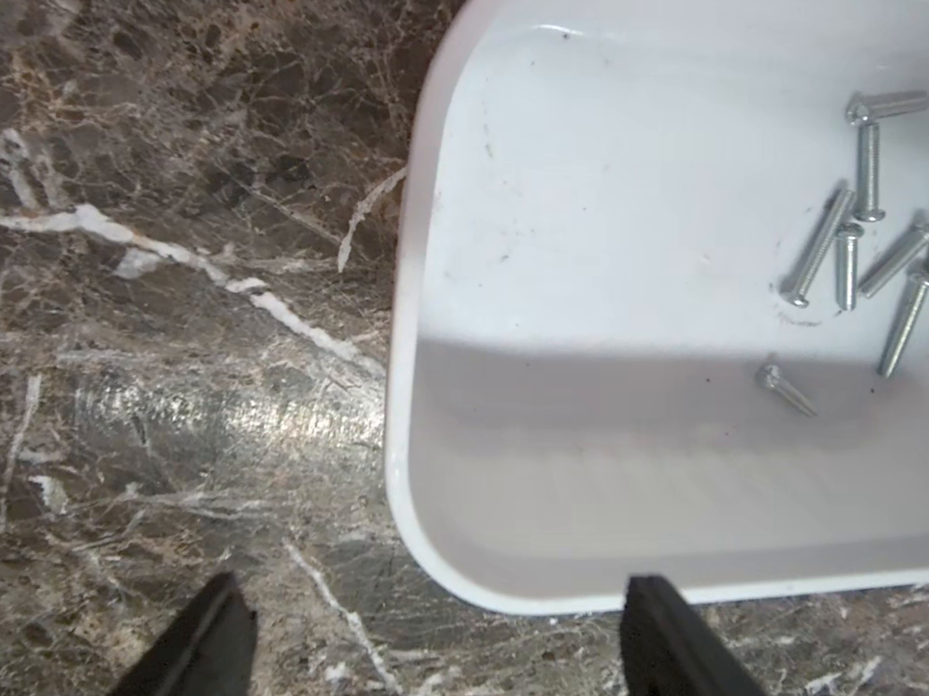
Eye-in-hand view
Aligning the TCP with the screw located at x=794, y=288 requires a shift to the right.
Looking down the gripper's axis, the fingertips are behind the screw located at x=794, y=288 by 13.0 cm.
